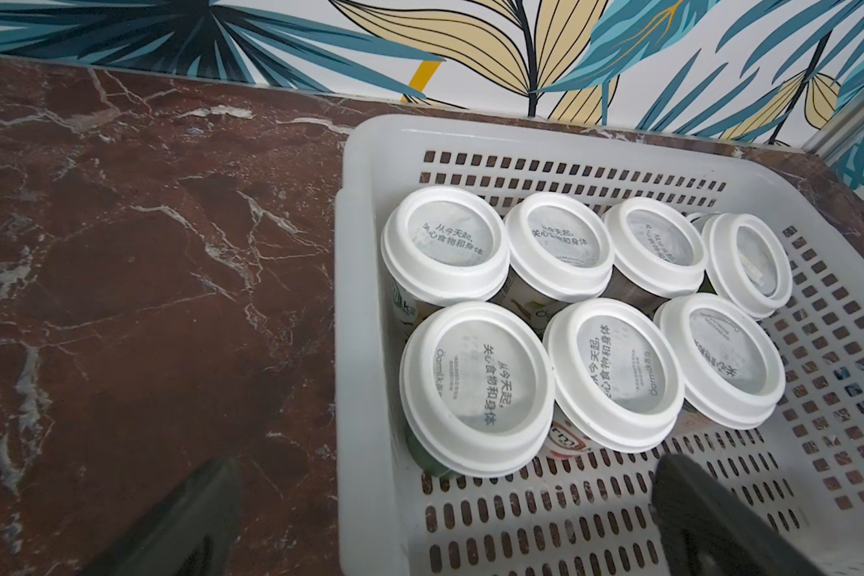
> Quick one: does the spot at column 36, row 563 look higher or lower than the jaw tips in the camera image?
lower
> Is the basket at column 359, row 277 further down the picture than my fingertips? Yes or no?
no
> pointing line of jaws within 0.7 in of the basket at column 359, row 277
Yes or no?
no
